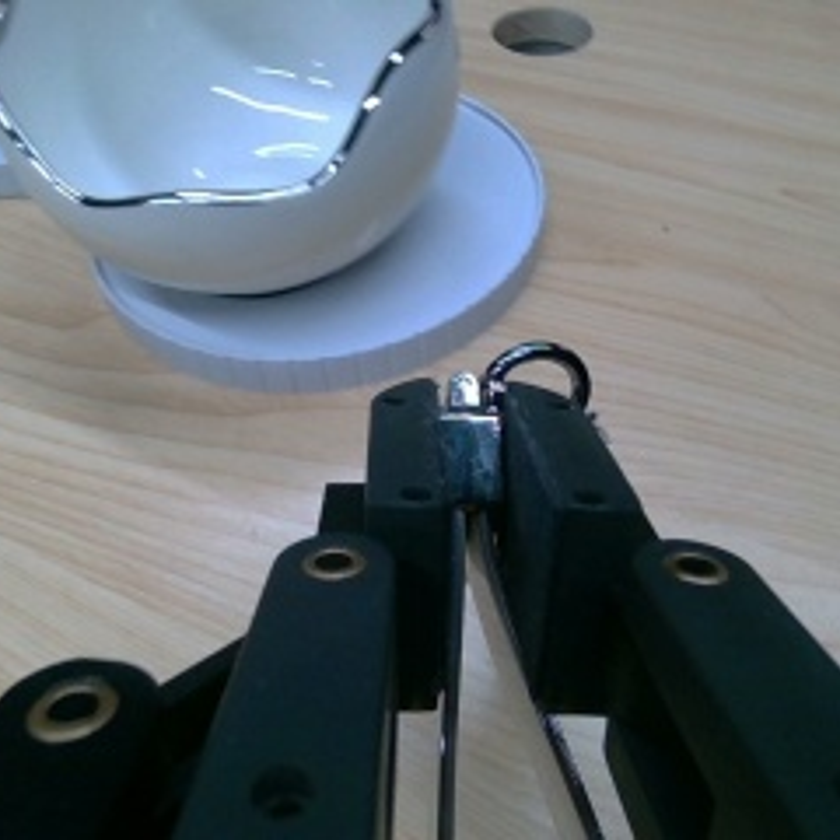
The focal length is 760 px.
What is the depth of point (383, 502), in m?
0.079
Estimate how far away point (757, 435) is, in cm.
22.5
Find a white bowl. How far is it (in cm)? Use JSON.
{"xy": [225, 127], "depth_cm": 27.7}
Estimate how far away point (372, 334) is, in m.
0.237
